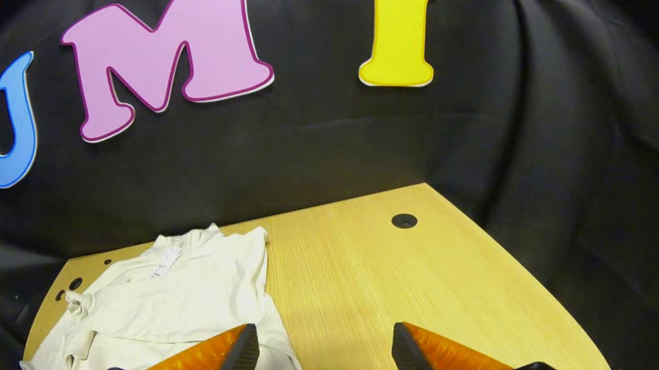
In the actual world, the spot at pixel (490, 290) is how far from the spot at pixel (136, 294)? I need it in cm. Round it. It comes to 65 cm.
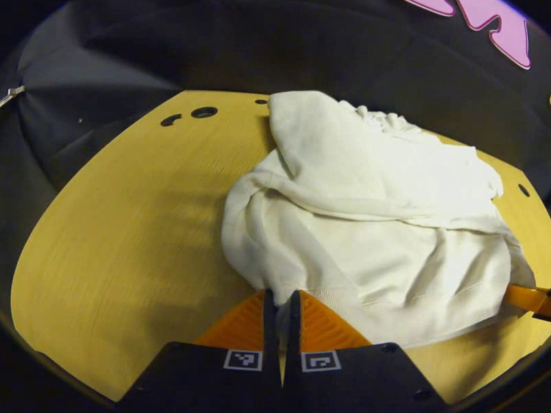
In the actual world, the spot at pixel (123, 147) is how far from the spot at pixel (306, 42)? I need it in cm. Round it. It comes to 40 cm.
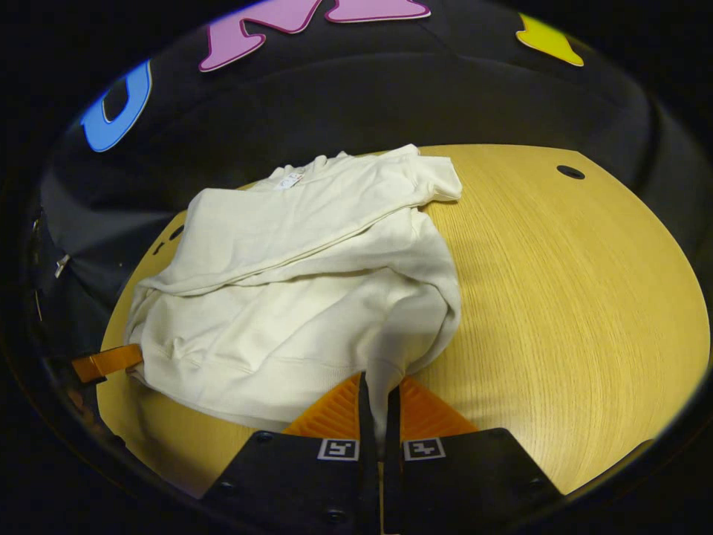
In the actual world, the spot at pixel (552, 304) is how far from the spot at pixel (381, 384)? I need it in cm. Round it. It comes to 16 cm.
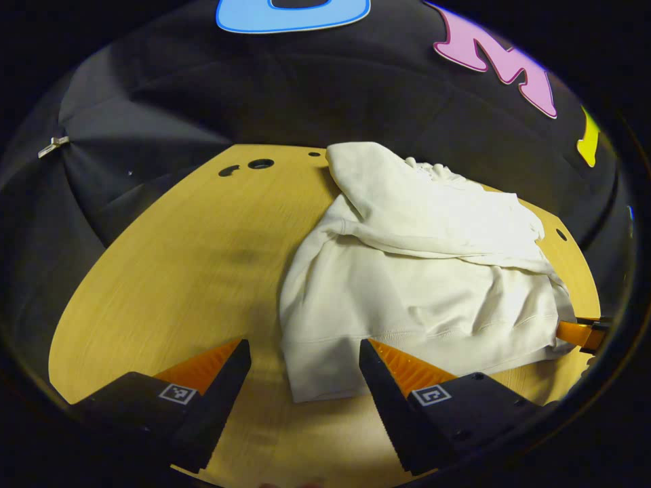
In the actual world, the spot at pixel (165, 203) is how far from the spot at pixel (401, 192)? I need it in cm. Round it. It comes to 38 cm.
